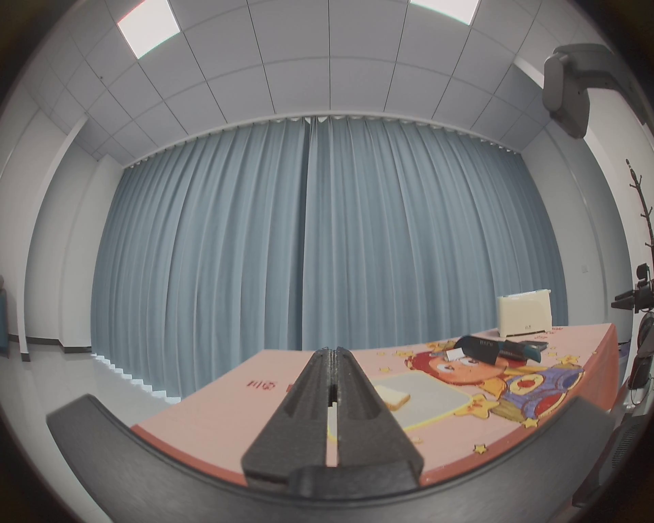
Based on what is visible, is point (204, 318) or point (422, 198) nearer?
point (204, 318)

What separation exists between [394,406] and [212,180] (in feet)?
6.644

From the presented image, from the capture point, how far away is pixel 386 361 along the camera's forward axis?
491mm

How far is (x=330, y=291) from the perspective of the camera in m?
1.184

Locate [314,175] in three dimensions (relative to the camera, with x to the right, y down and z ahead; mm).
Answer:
(-96, -719, 1395)

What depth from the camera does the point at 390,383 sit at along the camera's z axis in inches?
13.11

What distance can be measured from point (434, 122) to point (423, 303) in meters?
2.087

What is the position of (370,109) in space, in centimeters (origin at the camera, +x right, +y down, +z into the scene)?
(47.9, -167.0, 153.9)

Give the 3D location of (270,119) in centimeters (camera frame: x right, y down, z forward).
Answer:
(-62.1, -160.1, 160.3)

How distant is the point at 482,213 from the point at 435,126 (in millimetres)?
1200

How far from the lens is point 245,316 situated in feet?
3.861

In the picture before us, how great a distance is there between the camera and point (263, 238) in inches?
50.38

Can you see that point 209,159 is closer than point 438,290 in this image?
No

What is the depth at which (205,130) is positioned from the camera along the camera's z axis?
1.593m

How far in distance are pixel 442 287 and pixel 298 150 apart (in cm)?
170.1

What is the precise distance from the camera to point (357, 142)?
1.520 m

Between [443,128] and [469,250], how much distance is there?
5.177 ft

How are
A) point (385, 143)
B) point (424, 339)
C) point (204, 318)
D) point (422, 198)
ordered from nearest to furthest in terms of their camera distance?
point (424, 339), point (204, 318), point (422, 198), point (385, 143)

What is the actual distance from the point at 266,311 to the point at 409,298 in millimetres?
1002

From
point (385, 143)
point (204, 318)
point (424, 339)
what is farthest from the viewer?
point (385, 143)

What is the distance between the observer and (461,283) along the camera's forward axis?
1188 millimetres

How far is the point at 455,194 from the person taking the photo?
1.360m

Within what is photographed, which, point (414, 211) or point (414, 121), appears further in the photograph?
point (414, 121)
